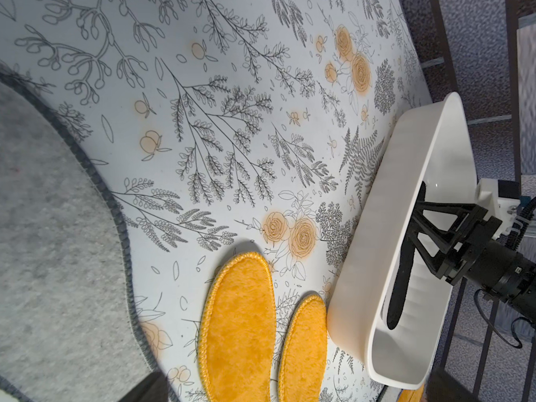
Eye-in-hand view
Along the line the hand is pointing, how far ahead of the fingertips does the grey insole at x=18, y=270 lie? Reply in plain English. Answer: Roughly 44 millimeters.
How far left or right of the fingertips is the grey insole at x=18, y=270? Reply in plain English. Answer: 132 millimeters left, more or less.
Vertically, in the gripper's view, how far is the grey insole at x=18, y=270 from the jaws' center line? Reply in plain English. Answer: Jog 14 millimeters up.
